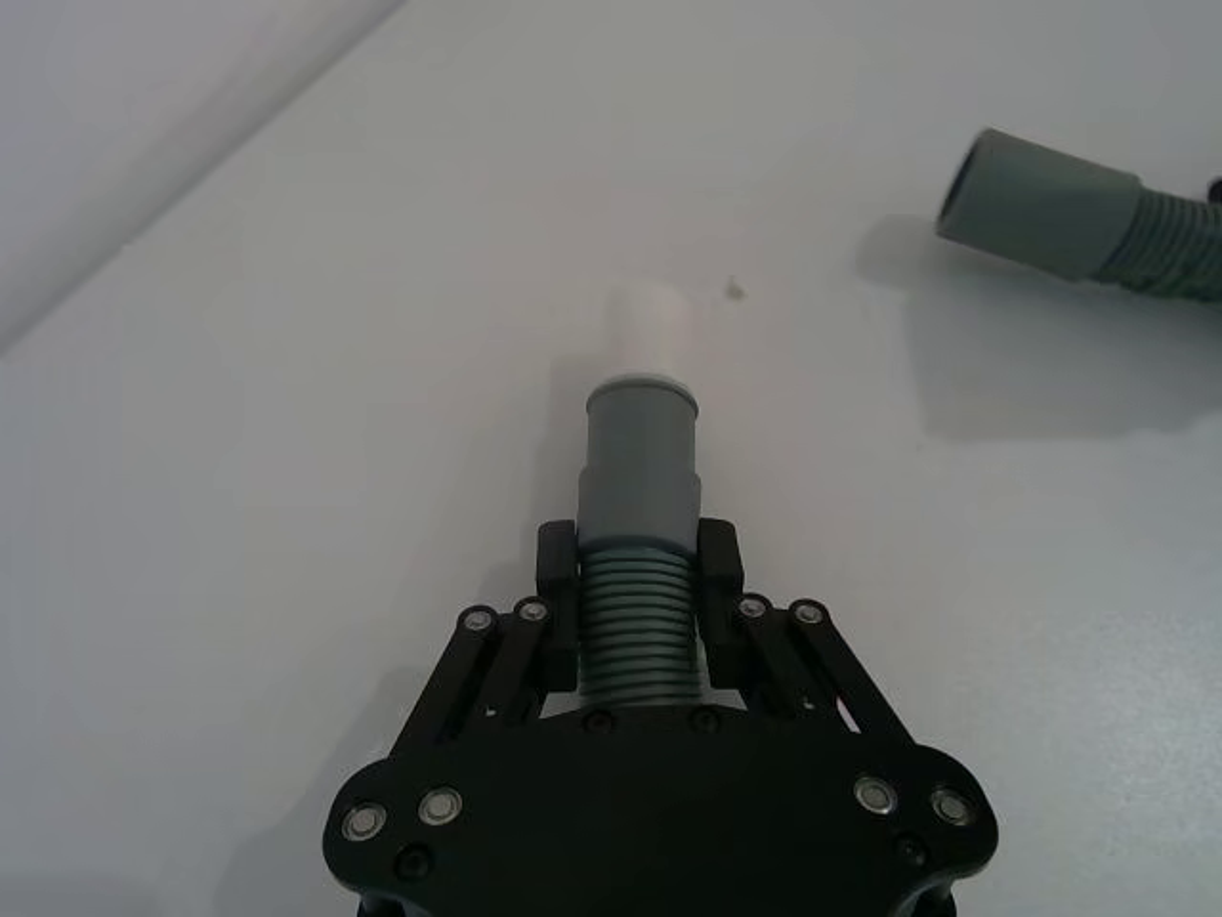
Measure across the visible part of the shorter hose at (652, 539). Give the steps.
True size ≈ 2.4 cm
Edge pixels: (579, 539), (695, 539)
Size in the image = 695 − 579 = 116 px
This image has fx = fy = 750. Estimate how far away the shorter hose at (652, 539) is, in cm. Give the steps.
Depth = focal length × true size / size in the image = 750 × 2.4 / 116 = 15.5 cm
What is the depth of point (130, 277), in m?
0.20
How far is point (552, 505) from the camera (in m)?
0.17
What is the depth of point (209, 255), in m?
0.20
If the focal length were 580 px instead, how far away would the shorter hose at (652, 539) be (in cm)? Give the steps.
Depth = focal length × true size / size in the image = 580 × 2.4 / 116 = 12.0 cm
